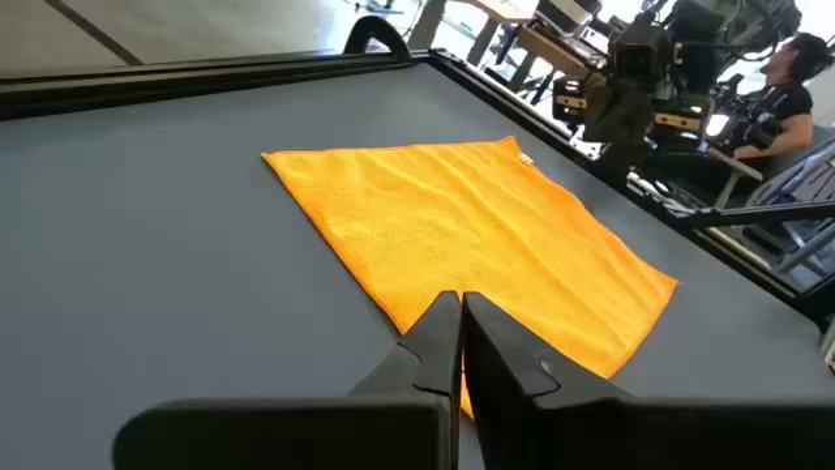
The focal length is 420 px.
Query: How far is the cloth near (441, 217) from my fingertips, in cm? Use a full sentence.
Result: The Euclidean distance from the gripper fingertips to the cloth near (441, 217) is 27.9 cm.
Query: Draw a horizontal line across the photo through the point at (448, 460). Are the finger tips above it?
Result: Yes.
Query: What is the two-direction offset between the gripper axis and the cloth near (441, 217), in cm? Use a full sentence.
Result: The gripper should go 0.7 cm to the right and 5.8 cm down.
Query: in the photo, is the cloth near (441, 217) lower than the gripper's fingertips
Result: No.
